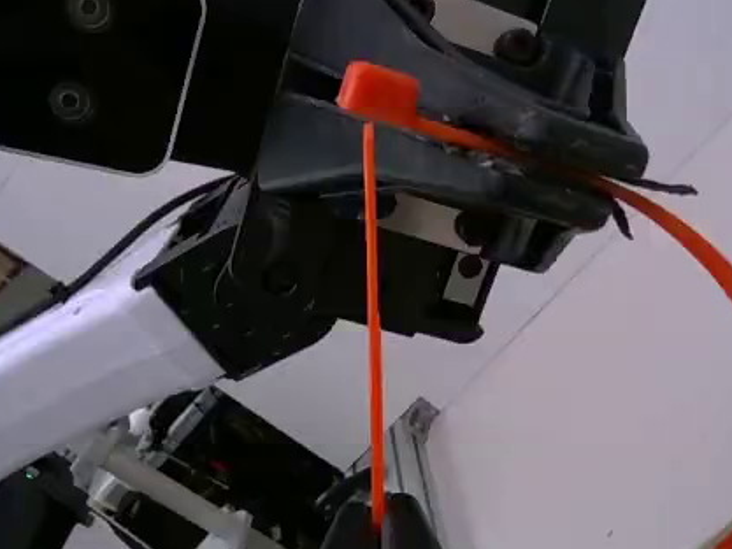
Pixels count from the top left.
Would you say the spot at [592, 381] or the spot at [727, 453] is farther from the camera? Answer in a sentence. Answer: Out of the spot at [592, 381] and the spot at [727, 453], the one further from the camera is the spot at [592, 381].
Estimate the camera's range to the spot at [643, 420]. Give it in centimeters. Answer in a sentence. Answer: From the viewpoint of this photo, the spot at [643, 420] is 62 cm away.
distance camera the spot at [527, 262]
Give it in centimeters. Answer in a sentence. Answer: The distance from the camera to the spot at [527, 262] is 14 cm.
I'm wondering how far the spot at [327, 416] is from the spot at [527, 262]. Give it in centimeters. Answer in a sentence. Answer: The vector from the spot at [527, 262] to the spot at [327, 416] has a length of 80 cm.
Roughly how far is the spot at [574, 49] from the spot at [643, 420] in the actual scene, in centimeters? Answer in a sentence. Answer: Going straight from the spot at [574, 49] to the spot at [643, 420] covers 56 cm.
Give me the depth of the spot at [446, 156]. Give it in centimeters. Answer in a sentence. Answer: In this image, the depth of the spot at [446, 156] is roughly 9 cm.
How much is the distance from the spot at [727, 453] to the spot at [446, 156], in centimeters? Answer in a sentence. Answer: A straight line from the spot at [727, 453] to the spot at [446, 156] would be 54 cm long.
Distance to the spot at [327, 416] exceeds distance to the spot at [574, 49] by how much, in centimeters? Answer in a sentence. Answer: Taking the spot at [574, 49] as the reference, the spot at [327, 416] is farther away by 78 cm.
